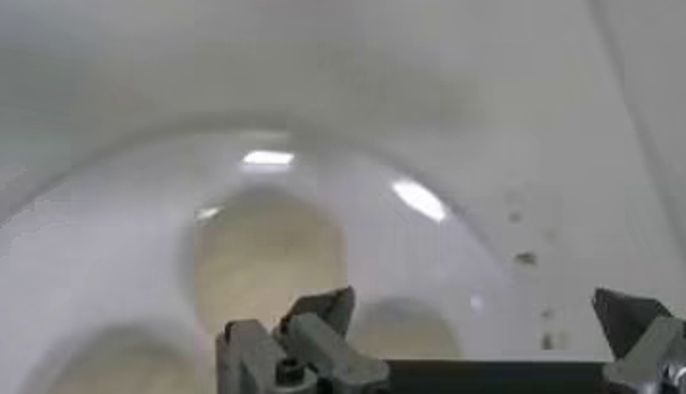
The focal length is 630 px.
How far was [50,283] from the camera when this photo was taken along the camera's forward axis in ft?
1.049

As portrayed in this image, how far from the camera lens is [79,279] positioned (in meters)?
0.325

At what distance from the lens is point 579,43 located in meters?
0.505

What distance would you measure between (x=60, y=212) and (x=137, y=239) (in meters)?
0.037

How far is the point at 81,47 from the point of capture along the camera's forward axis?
37.6 cm

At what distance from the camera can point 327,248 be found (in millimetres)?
370

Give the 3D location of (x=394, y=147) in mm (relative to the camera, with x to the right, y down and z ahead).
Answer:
(35, -33, 417)

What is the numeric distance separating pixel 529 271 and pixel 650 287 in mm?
107

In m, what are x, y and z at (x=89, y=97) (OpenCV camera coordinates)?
(-0.137, -0.056, 0.368)

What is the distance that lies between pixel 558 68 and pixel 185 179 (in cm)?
30.7

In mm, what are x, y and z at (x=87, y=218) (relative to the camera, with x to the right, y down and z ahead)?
(-121, 9, 328)

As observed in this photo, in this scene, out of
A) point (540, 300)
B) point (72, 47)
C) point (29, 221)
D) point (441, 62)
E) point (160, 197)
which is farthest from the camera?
point (441, 62)

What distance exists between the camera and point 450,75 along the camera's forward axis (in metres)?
0.451

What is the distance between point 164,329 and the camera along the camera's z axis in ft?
1.099

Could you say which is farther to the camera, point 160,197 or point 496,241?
point 496,241

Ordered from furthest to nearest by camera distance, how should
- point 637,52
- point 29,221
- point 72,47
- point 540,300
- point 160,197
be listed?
point 637,52
point 540,300
point 72,47
point 160,197
point 29,221

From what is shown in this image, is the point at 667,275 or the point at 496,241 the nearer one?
the point at 496,241

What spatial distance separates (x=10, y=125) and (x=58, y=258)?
8.1 cm

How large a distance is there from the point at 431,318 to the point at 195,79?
7.88 inches

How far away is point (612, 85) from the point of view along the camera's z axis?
0.501m

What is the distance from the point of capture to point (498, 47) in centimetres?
47.5

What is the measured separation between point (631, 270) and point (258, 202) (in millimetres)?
277

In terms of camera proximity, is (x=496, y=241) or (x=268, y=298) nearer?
(x=268, y=298)
